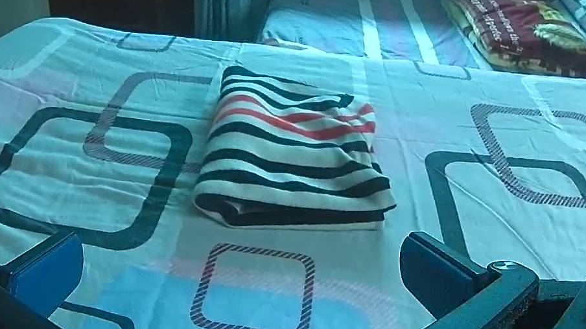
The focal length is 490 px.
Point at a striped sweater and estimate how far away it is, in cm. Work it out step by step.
Location: (288, 155)
Edge pixels: (208, 139), (389, 184)
Size in pixels = √((389 - 208)² + (184 - 139)²) = 187 px
Real size ≈ 21.9 cm
Depth = focal length × real size / size in pixels = 490 × 21.9 / 187 = 57.4 cm
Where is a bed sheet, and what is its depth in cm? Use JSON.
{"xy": [75, 125], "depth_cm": 68.5}
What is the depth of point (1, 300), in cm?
8.1
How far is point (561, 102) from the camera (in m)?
0.75
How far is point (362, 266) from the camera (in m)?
0.47
